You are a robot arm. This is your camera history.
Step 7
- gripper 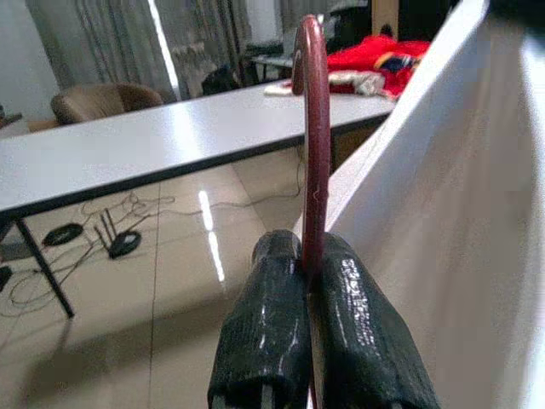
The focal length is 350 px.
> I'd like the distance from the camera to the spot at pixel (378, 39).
The camera is 111.6cm from the spot at pixel (378, 39).
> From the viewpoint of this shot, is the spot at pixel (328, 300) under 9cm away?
Yes
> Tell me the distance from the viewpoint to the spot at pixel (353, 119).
I'd estimate 78.1cm.
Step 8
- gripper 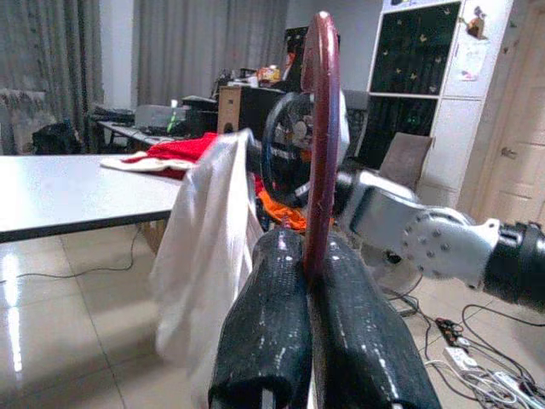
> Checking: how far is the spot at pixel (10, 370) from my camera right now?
Looks like 108.8cm.
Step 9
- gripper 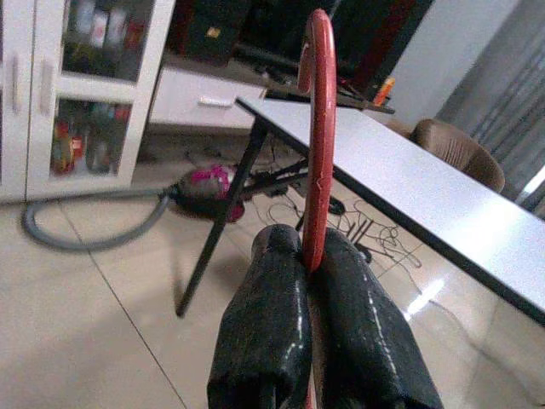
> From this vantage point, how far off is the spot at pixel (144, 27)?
Approximately 106.4cm.
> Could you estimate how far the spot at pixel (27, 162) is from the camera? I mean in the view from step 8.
Depth: 103.5cm.
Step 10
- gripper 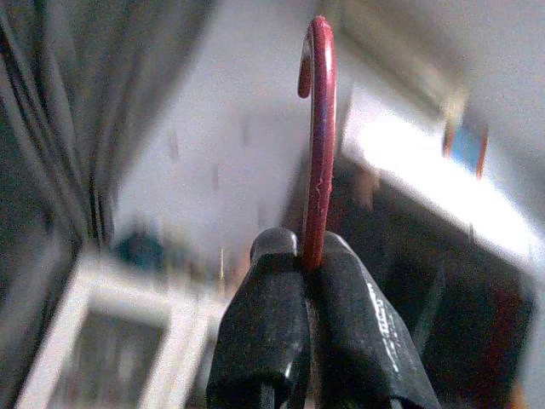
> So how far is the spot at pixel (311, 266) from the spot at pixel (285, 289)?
That's roughly 1.0cm.
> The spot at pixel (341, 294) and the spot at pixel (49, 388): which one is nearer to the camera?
The spot at pixel (341, 294) is closer to the camera.
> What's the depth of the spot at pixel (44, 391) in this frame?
The camera is 87.8cm from the spot at pixel (44, 391).
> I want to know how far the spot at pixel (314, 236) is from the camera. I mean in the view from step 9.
Looks like 7.1cm.
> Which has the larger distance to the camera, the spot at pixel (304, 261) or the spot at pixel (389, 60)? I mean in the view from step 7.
The spot at pixel (389, 60) lies farther out.
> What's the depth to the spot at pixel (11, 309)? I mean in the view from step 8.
134.4cm.
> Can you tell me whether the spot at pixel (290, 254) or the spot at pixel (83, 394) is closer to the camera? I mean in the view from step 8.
That's the spot at pixel (290, 254).
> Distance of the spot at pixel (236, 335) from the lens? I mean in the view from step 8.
6.1cm.
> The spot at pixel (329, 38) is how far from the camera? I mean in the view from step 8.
The camera is 6.8cm from the spot at pixel (329, 38).
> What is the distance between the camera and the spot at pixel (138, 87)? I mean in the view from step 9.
Somewhere near 113.4cm.
